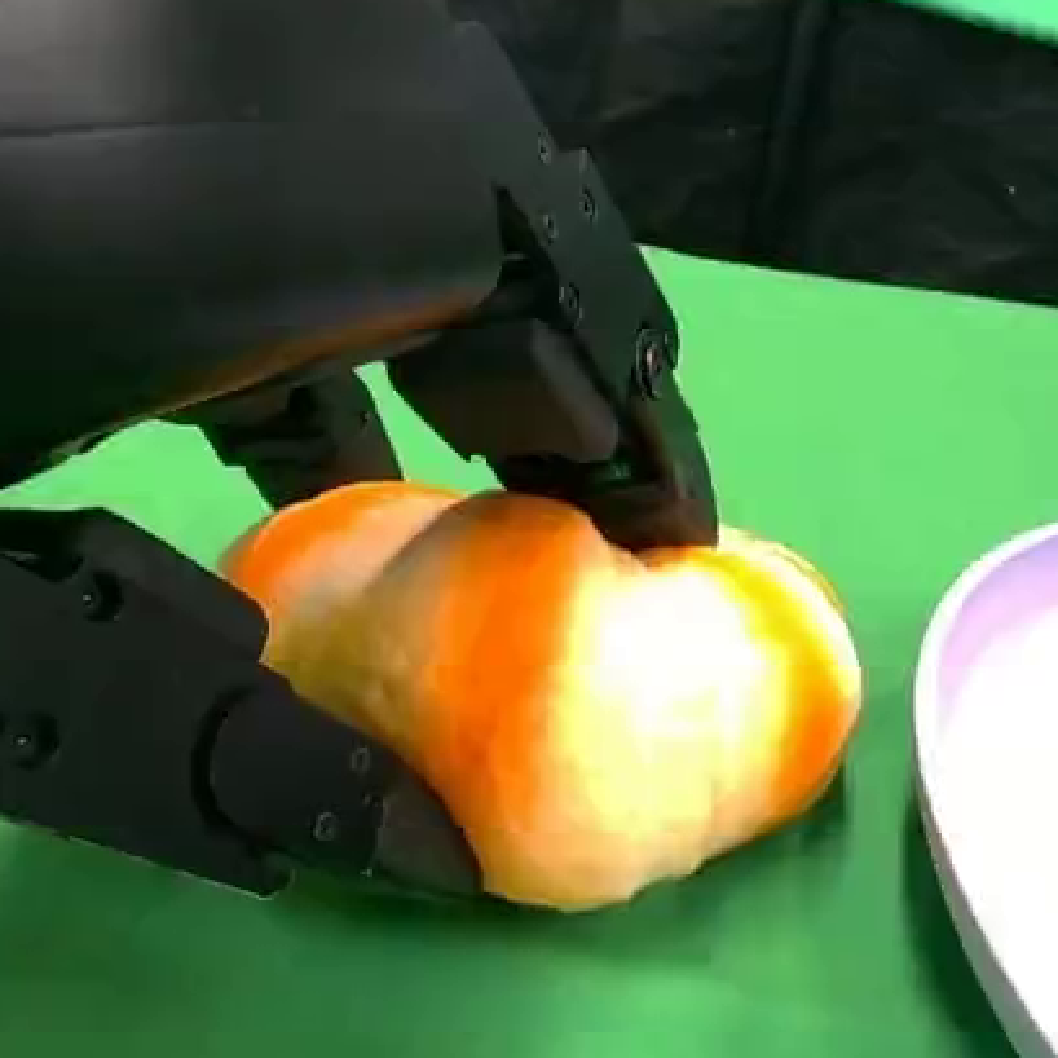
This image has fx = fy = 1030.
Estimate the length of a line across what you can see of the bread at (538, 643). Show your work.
Physical size ≈ 5.2 cm
Endpoints: (496, 895), (562, 502)
Apparent size = √((562 − 496)² + (895 − 502)²) = 399 px
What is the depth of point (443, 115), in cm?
8.2
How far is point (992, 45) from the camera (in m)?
0.674
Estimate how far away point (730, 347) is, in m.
0.359
